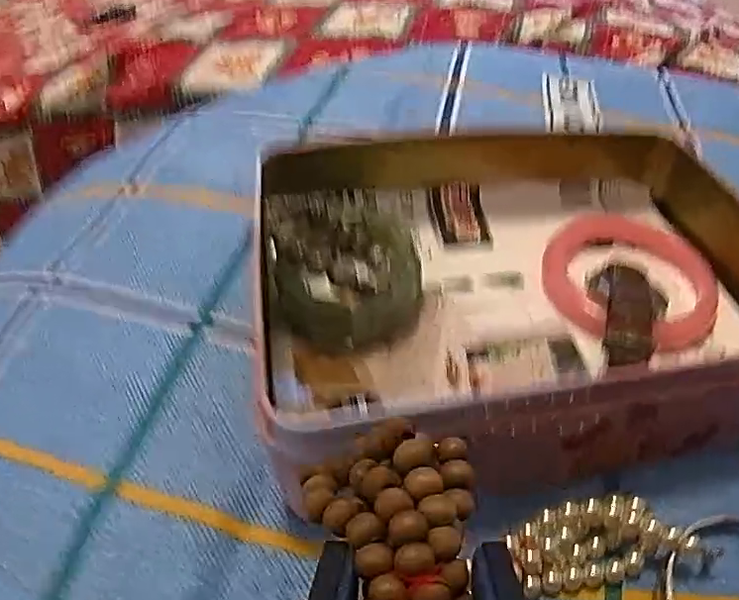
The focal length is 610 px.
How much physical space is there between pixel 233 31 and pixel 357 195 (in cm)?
38.7

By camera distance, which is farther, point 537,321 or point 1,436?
point 537,321

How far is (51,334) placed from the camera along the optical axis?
223 millimetres

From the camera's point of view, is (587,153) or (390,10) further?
(390,10)

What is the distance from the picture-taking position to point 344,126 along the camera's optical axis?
347mm

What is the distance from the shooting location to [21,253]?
27.6 cm

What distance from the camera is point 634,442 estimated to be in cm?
17.1

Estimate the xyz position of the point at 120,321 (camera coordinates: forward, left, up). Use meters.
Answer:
(0.230, 0.100, -0.006)

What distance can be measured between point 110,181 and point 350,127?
0.139m

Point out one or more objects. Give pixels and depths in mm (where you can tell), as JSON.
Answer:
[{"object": "green bracelet", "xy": [349, 284]}, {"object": "blue checked cloth", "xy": [27, 512], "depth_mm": 160}, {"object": "pink bangle", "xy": [631, 284]}, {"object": "pink tin", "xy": [552, 403], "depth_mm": 153}, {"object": "wooden beads", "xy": [403, 512], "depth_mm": 111}]

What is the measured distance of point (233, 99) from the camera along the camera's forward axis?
0.389 m

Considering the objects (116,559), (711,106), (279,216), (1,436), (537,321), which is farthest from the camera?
(711,106)

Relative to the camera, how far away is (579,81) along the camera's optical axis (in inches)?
16.24

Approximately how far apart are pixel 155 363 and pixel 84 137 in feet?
1.465

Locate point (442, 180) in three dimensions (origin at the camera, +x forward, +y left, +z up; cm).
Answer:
(28.3, -3.3, 5.7)

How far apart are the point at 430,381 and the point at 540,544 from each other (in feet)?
0.243

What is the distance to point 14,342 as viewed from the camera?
220 millimetres

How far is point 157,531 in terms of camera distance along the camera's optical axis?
0.533 feet
